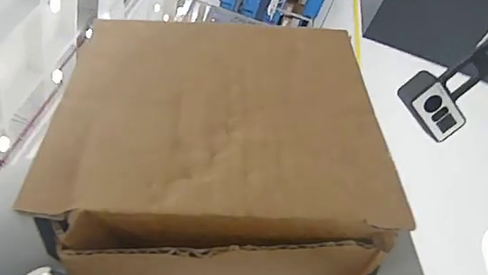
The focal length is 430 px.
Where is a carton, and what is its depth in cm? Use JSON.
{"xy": [203, 150], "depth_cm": 10.3}
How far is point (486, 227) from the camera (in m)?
1.720
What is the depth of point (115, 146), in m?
0.103
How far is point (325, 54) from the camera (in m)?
0.130
